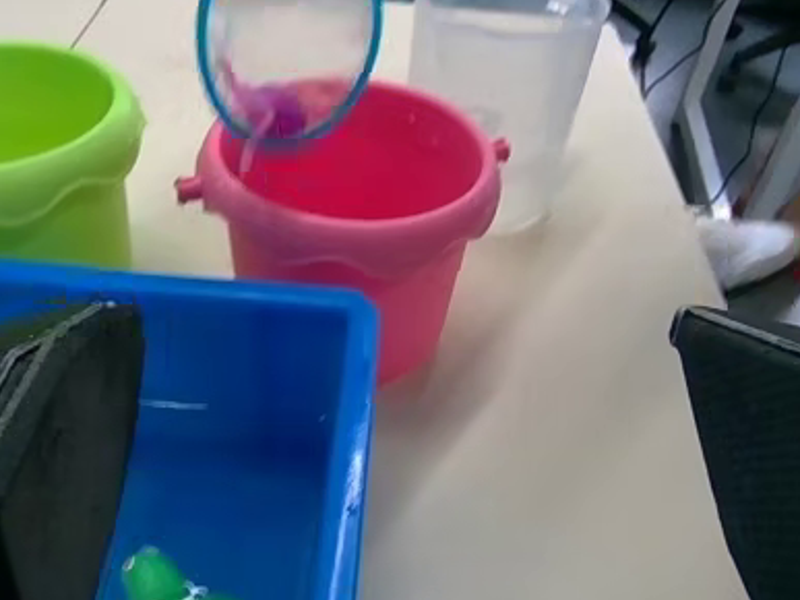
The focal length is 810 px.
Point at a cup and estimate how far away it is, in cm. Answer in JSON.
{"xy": [509, 27], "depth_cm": 35.1}
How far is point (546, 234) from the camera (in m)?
0.430
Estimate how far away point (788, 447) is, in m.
0.076
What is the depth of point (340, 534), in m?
0.200
